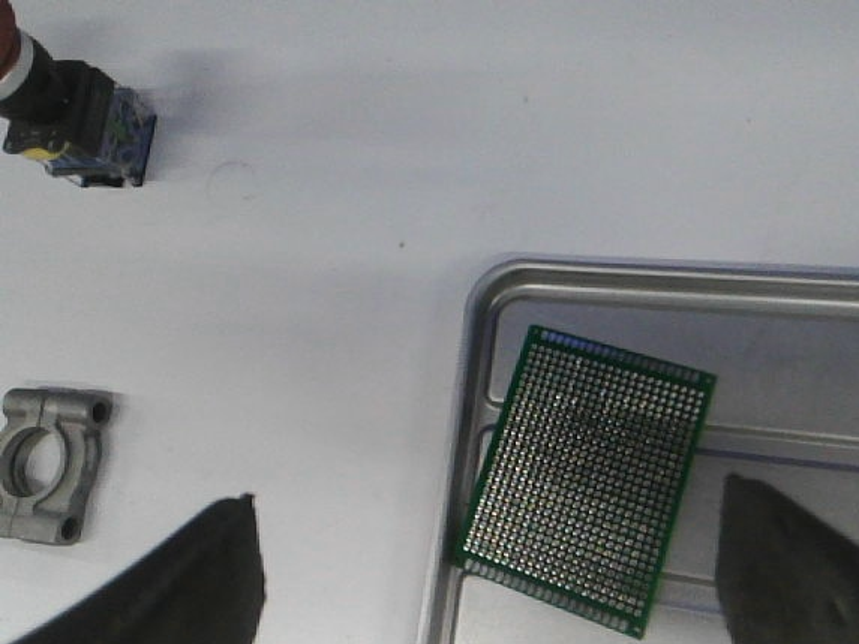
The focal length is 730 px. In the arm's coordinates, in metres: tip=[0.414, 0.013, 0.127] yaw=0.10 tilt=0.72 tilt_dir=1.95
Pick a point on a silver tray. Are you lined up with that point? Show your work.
Silver tray: pixel (834, 408)
Where the gripper would land if lowered straight down: (575, 563)
Gap right in the image ≈ 0.076 m
Gap up in the image ≈ 0.040 m
Image right, in the arm's axes = (cos(yaw), sin(yaw)) = (cos(0.10), sin(0.10)) = (0.995, 0.100)
Image up, in the arm's axes = (-sin(yaw), cos(yaw)) = (-0.100, 0.995)
Move = gap right × image right + gap up × image up = 0.076 × (0.995, 0.100) + 0.040 × (-0.100, 0.995) = (0.072, 0.047) m
Goal = tip + move = (0.414, 0.013) + (0.072, 0.047) = (0.486, 0.060) m
Distance to move = √(0.072² + 0.047²) = 0.086 m
Lined up (within 0.02 m)? 0.086 ≥ 0.02, so no
